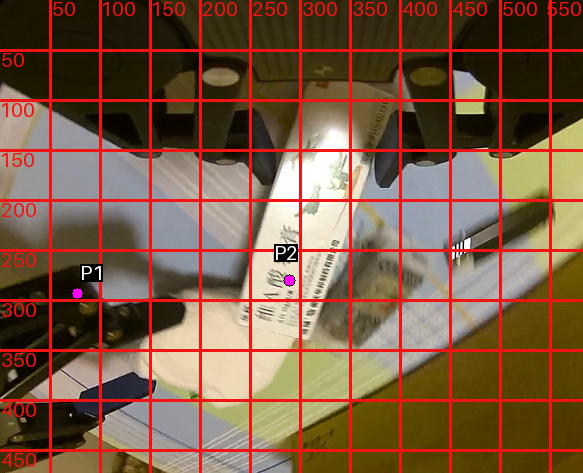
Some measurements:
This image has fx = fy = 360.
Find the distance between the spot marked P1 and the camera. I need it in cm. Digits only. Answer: 11.9
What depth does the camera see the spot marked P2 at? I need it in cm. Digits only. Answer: 16.5
